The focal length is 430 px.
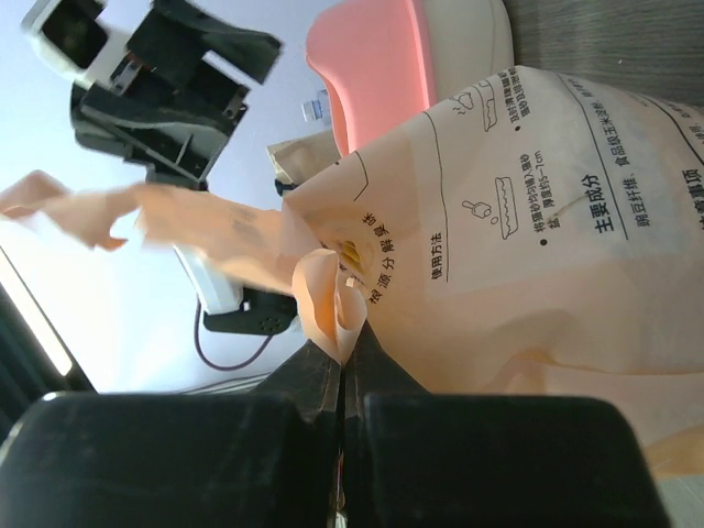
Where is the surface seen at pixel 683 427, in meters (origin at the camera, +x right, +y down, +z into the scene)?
(0.103, 0.051, 0.133)

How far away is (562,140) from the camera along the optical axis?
0.144 metres

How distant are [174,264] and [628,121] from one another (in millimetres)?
1016

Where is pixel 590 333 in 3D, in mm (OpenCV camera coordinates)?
(74, 22, 134)

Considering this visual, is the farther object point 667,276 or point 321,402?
point 667,276

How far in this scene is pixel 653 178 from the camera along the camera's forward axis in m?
0.130

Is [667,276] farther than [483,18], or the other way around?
[483,18]

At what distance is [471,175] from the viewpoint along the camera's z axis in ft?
0.512

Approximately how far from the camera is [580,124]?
14.4cm

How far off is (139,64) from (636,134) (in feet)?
1.135

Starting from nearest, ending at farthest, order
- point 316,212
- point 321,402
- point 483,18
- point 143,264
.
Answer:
point 321,402 → point 316,212 → point 483,18 → point 143,264

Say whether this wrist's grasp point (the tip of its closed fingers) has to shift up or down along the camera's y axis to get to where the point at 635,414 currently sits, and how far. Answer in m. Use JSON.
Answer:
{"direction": "down", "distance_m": 0.029}

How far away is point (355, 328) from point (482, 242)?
61 millimetres

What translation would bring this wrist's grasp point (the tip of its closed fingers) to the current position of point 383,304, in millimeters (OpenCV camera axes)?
(13, -4, 2)

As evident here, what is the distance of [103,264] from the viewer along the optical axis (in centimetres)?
100.2

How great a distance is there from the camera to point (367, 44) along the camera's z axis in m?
0.321

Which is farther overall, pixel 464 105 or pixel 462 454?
pixel 464 105

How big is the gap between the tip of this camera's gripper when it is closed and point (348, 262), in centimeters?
2.0

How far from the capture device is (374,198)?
0.517 ft

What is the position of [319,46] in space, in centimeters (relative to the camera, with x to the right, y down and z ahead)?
(-2.7, -16.9, 33.4)

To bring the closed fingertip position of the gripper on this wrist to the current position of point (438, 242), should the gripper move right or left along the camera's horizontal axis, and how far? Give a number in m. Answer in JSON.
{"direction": "right", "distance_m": 0.033}

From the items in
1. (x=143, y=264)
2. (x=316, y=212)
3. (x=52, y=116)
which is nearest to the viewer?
(x=316, y=212)

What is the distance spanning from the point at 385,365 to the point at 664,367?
0.324ft

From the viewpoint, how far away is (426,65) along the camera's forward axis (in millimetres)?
307

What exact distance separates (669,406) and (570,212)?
6.7 cm

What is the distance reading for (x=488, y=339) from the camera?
140 millimetres

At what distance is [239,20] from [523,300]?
0.901 m
